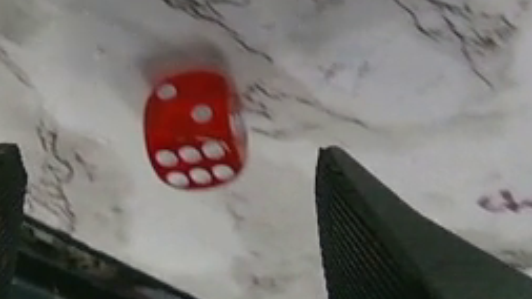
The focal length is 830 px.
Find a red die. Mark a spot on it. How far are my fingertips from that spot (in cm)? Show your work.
Where the fingertips would meet: at (167, 163), depth: about 14.9 cm
Red die: at (194, 127), depth: about 16.0 cm
Forward = object depth - fingertip depth = 16.0 - 14.9 = 1.1 cm
Right of the fingertips: about 0.5 cm
Down from the fingertips: about -0.6 cm
Distance = sqrt(forward^2 + right^2 + down^2) = sqrt(1.1^2 + 0.5^2 + (-0.6)^2) = 1.3 cm
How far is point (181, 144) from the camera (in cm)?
16.0
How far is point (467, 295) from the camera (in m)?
0.081
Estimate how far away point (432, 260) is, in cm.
9.2
